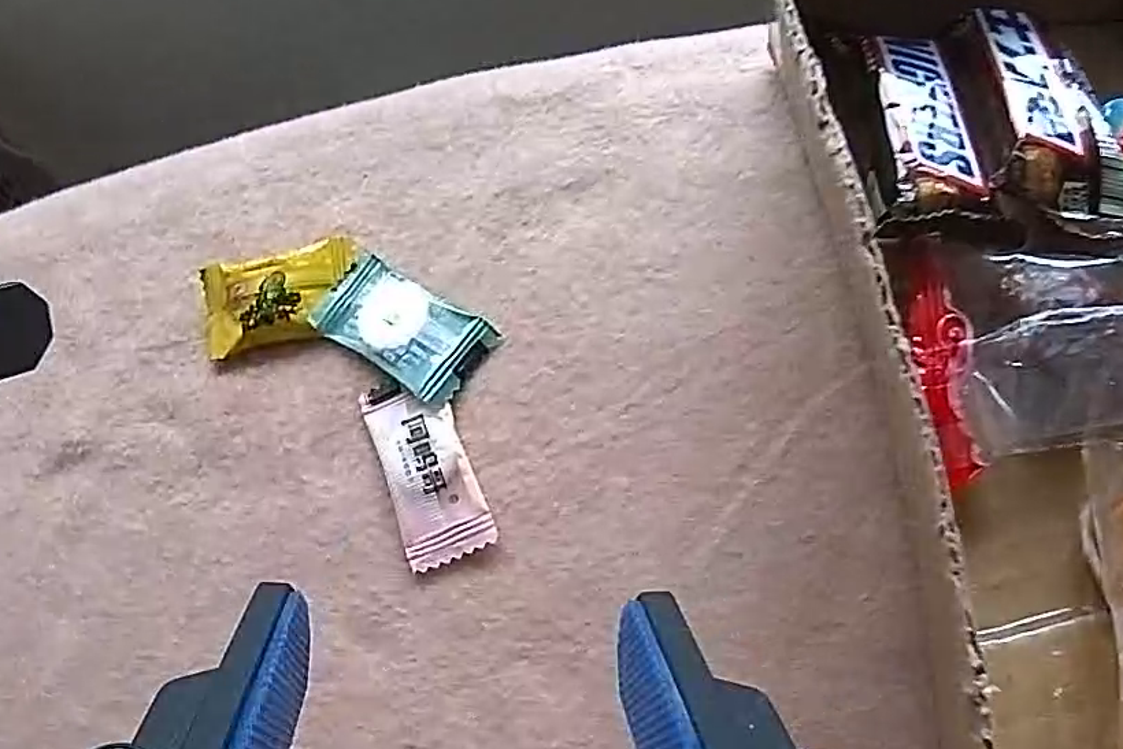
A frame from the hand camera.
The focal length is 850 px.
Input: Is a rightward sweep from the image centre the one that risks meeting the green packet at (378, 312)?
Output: No
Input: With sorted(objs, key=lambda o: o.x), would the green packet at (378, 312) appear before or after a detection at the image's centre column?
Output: Before
